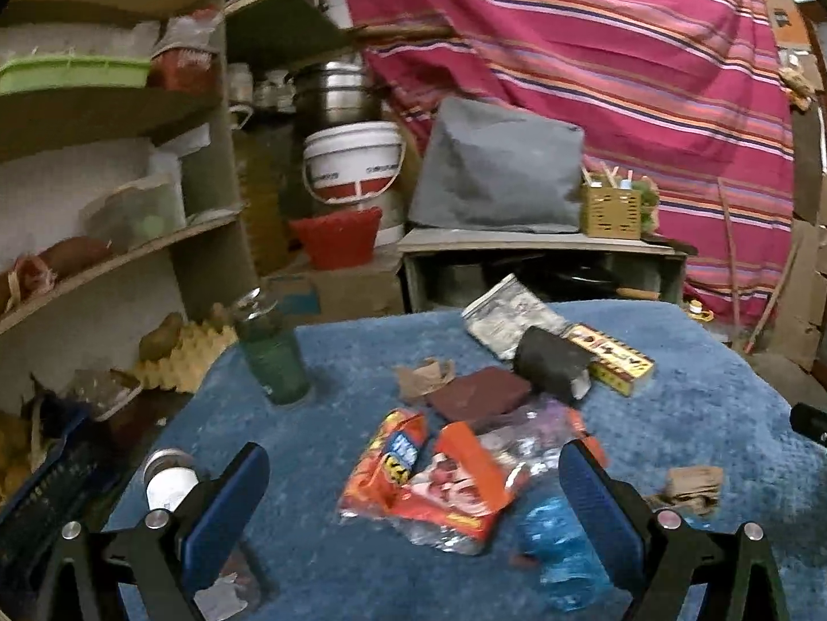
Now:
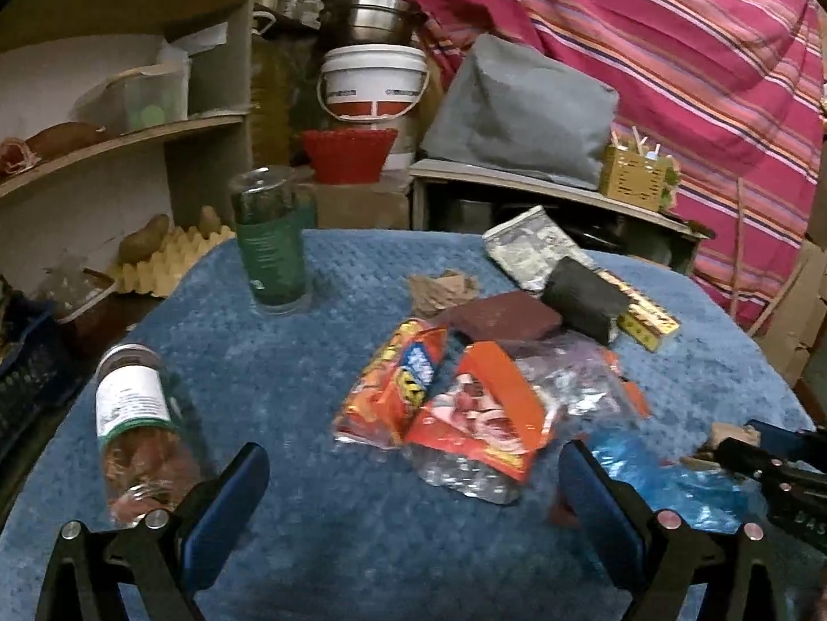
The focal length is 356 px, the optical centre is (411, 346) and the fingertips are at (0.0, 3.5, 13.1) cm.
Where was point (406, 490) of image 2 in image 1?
[396, 550]
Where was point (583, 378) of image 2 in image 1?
[546, 441]
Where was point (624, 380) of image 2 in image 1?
[588, 434]
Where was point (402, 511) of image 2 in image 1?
[392, 565]
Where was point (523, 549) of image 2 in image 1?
[492, 589]
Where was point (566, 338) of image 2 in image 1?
[535, 403]
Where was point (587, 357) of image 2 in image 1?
[552, 420]
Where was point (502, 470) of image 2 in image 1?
[463, 532]
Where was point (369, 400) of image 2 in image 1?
[360, 484]
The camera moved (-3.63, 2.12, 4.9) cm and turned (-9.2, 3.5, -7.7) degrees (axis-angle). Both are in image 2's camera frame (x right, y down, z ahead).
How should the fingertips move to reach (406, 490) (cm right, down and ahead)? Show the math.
In image 1: (396, 550)
Lens distortion: too large to triangulate
Depth by eye ≈ 17.6 cm
Right of the camera ≈ -0.3 cm
Down from the camera ≈ 7.5 cm
From the fingertips = (right, down, depth) - fingertips = (-0.3, 7.5, 17.6) - (0.0, 3.5, 13.1) = (-0.3, 4.0, 4.5) cm
Between the fingers? no
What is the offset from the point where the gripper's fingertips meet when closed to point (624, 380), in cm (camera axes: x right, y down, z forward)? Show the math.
In image 1: (588, 434)
Lens distortion: too large to triangulate
Depth by eye ≈ 22.0 cm
Right of the camera ≈ 15.2 cm
Down from the camera ≈ 2.4 cm
From the fingertips = (right, down, depth) - fingertips = (15.2, 2.4, 22.0) - (0.0, 3.5, 13.1) = (15.2, -1.1, 8.9) cm
Between the fingers? no
